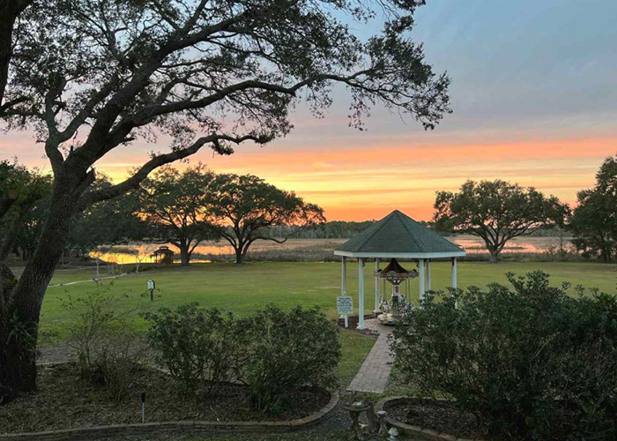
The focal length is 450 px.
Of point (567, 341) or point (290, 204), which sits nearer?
point (567, 341)

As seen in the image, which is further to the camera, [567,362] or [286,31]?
[286,31]

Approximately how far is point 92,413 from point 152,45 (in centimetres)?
483

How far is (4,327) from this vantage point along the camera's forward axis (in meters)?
5.64

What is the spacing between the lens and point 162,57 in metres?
6.28

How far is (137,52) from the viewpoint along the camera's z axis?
6465mm

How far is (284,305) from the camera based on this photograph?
645 inches

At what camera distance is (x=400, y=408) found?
5648 millimetres

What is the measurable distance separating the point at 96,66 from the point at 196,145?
7.77 feet

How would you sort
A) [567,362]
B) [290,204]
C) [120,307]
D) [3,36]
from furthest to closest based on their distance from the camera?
[290,204] > [120,307] > [3,36] > [567,362]

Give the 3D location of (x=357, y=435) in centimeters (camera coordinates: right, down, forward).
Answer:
(52, 228, 482)

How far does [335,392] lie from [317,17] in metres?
5.09

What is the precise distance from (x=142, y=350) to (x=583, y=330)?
17.0 feet

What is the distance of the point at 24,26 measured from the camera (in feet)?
23.5

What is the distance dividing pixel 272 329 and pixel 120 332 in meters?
2.68

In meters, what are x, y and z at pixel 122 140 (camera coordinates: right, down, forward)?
(-2.79, -1.19, 6.77)

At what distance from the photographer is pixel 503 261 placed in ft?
153

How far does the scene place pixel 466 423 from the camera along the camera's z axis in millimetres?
4992

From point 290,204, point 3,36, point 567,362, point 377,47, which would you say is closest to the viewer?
point 567,362

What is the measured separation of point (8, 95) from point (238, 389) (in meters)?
6.29

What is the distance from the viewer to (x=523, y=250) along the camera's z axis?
197ft

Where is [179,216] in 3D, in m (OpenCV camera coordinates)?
(-11.75, -0.36, 41.22)

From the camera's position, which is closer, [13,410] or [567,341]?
[567,341]
